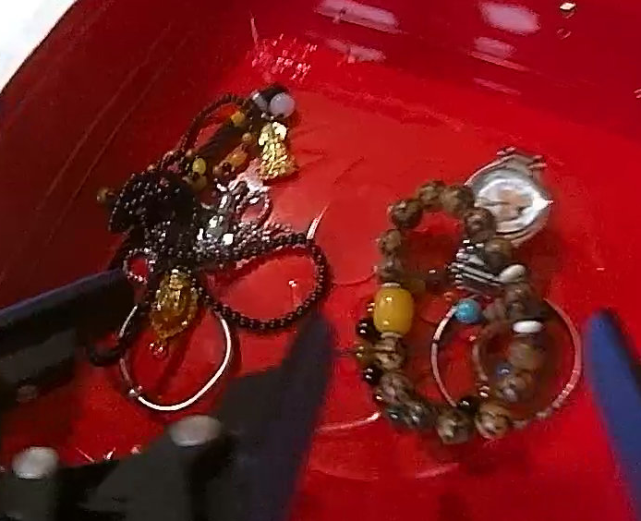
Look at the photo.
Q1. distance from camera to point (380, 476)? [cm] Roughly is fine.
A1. About 17 cm from the camera.

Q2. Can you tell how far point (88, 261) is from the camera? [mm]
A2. 223 mm.

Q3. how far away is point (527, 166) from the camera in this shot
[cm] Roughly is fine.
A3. Estimated at 18 cm.

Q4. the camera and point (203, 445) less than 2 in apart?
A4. No.

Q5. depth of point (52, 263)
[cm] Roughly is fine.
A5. Estimated at 23 cm.

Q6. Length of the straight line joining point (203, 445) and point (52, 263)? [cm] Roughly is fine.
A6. Best guess: 18 cm.

